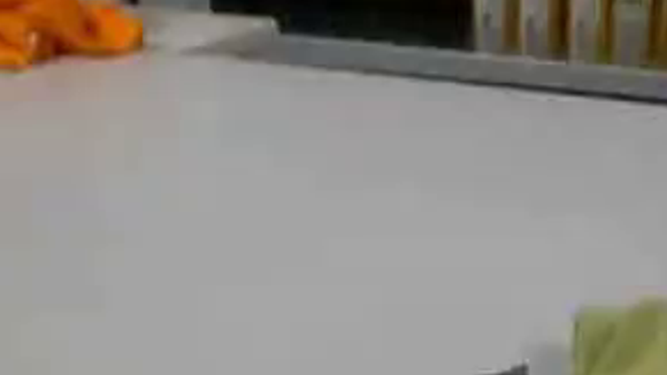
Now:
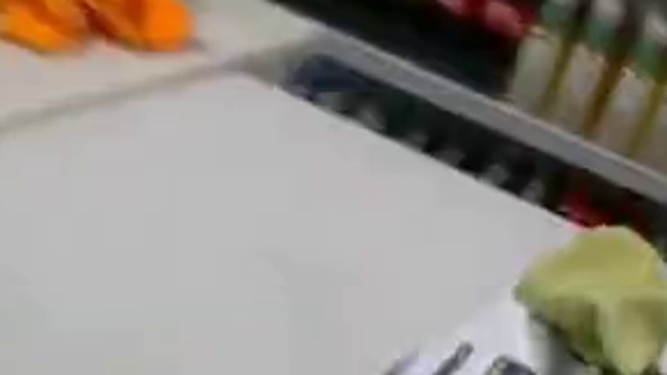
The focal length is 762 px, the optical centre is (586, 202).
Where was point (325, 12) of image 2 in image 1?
[294, 25]
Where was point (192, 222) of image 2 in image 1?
[136, 134]
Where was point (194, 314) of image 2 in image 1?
[132, 177]
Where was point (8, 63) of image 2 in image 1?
out of view
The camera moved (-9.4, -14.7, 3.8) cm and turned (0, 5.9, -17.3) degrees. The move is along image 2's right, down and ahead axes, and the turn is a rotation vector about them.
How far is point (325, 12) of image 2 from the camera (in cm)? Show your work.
In image 1: (294, 25)
Lens distortion: small
Corrected for the turn = (294, 25) rotated by (0, -5.9, 17.3) degrees = (271, -77)
Disparity in y = -77 − 12 = -89 px
Pixels from centre = -77 − 202 = -279 px
Depth = (focal length × move down − pixels from centre × move ahead) ÷ disparity = (762 × (-14.7) − (-279) × 3.8) ÷ (-89) = (-11201.4 − (-1060.2)) ÷ (-89) = -10141.2 ÷ (-89) = 113.9 cm
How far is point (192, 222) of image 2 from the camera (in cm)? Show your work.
In image 1: (136, 134)
Lens distortion: small
Corrected for the turn = (136, 134) rotated by (0, -5.9, 17.3) degrees = (69, -23)
Disparity in y = -23 − 222 = -245 px
Pixels from centre = -23 − 202 = -225 px
Depth = (focal length × move down − pixels from centre × move ahead) ÷ disparity = (762 × (-14.7) − (-225) × 3.8) ÷ (-245) = (-11201.4 − (-855)) ÷ (-245) = -10346.4 ÷ (-245) = 42.2 cm
